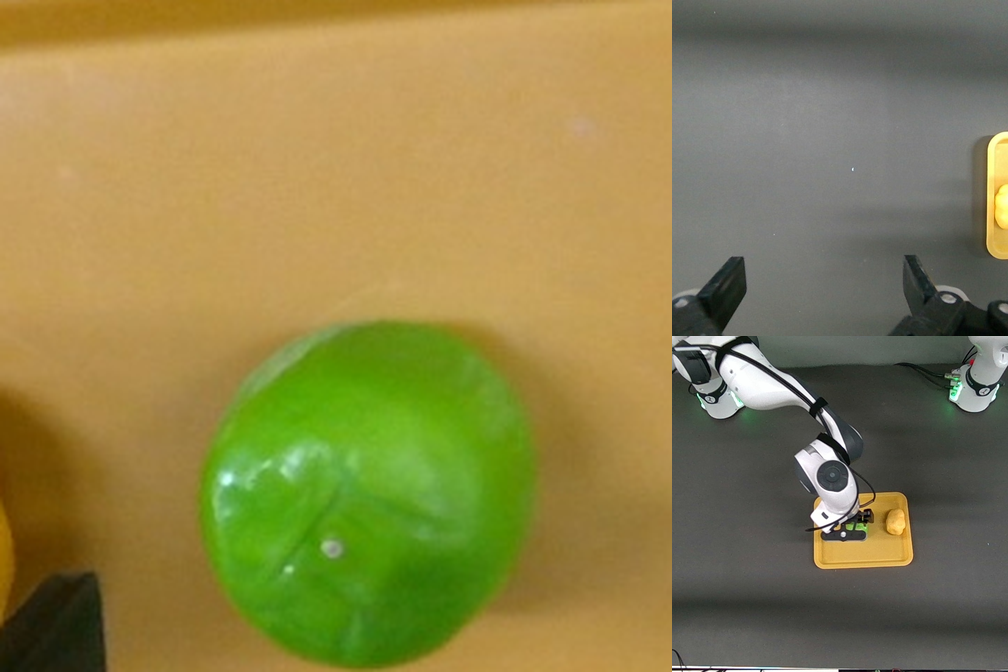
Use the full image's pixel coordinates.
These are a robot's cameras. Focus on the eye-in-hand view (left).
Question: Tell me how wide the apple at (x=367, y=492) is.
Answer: 0.077 m

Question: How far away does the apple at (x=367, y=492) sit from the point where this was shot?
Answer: 0.219 m

